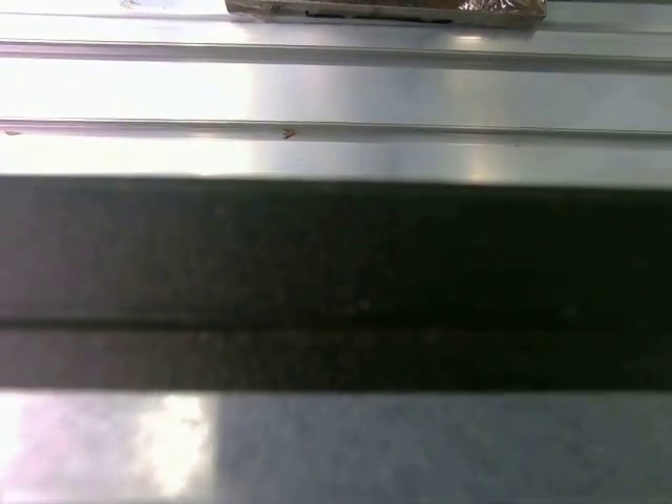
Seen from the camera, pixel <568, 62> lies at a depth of 21.3cm.
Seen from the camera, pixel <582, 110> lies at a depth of 21.1cm.
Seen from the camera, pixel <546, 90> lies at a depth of 21.1cm.
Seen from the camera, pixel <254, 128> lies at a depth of 20.8cm.
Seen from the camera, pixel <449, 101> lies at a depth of 20.9cm.
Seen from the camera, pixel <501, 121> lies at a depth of 20.9cm.
